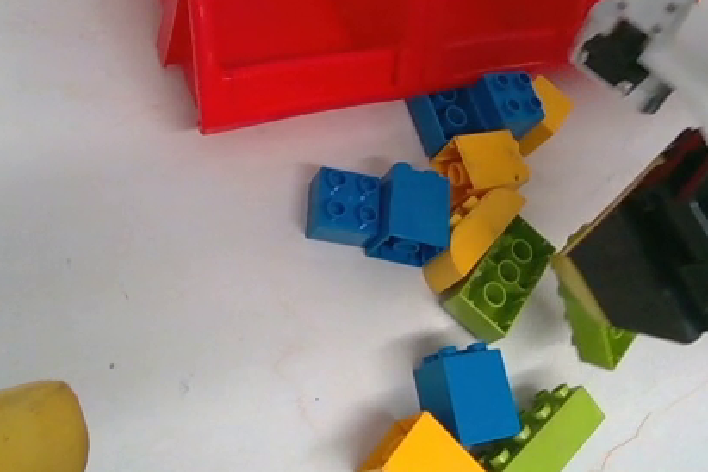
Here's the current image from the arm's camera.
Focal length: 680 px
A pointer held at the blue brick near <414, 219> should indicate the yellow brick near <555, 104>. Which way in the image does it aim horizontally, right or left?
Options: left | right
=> right
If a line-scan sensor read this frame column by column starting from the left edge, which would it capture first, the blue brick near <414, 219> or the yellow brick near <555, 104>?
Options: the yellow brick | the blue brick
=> the blue brick
